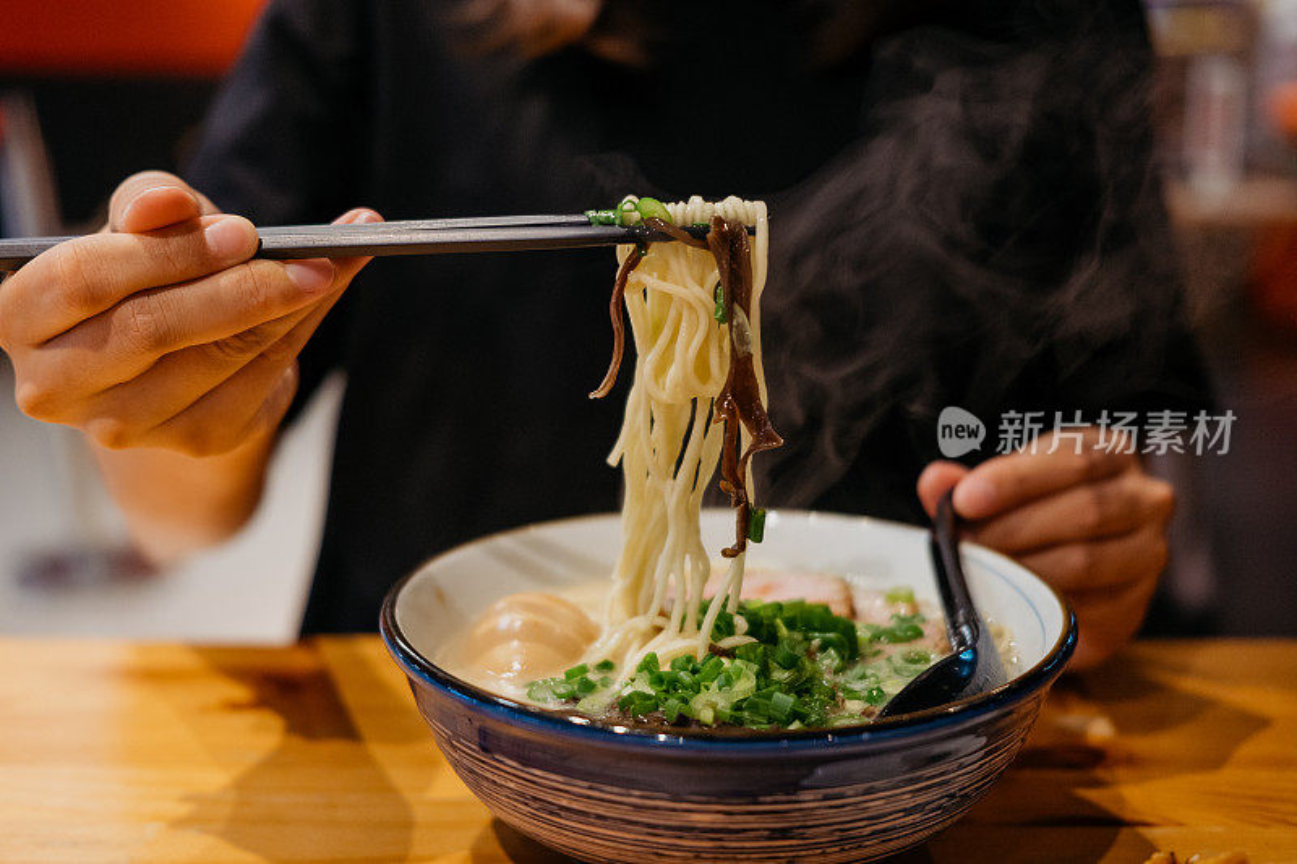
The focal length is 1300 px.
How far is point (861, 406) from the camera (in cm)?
59.1
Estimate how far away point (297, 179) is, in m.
0.67
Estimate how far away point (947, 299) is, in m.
0.62
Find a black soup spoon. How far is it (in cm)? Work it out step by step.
Pixel: (958, 628)
Edges: (949, 702), (952, 491)
Size in pixels = √((952 − 949)² + (702 − 491)²) = 211 px
Actual size ≈ 7.0 cm
Depth = focal length × actual size / size in pixels = 1300 × 7.0 / 211 = 43.1 cm
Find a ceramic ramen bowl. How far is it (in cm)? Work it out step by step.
Pixel: (702, 769)
Edges: (415, 701), (1033, 720)
Size in pixels = √((1033 − 415)² + (720 − 701)²) = 618 px
Actual size ≈ 17.6 cm
Depth = focal length × actual size / size in pixels = 1300 × 17.6 / 618 = 37.0 cm
